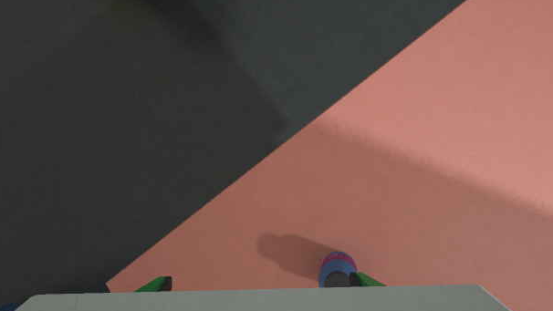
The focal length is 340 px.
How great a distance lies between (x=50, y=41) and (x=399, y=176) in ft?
5.728

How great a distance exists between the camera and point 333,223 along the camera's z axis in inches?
17.96

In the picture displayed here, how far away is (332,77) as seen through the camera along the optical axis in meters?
1.301

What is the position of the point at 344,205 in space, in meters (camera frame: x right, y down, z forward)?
(0.091, 0.067, 0.456)

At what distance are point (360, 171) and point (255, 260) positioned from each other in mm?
190

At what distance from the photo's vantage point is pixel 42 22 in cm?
159.1

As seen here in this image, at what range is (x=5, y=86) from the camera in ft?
5.224

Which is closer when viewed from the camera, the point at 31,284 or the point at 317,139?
the point at 317,139

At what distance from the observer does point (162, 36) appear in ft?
4.792

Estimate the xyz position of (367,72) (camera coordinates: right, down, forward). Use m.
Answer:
(0.340, -0.311, 1.279)

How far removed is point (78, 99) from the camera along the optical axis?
4.944ft

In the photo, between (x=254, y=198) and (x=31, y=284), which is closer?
(x=254, y=198)

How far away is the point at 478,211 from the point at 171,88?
1268 mm

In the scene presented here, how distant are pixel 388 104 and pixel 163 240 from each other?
373mm

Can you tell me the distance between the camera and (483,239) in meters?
0.421

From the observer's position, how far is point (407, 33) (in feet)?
4.155

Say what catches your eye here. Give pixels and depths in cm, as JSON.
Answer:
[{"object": "bottle", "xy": [336, 270], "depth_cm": 37.4}]

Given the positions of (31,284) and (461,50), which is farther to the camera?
(31,284)
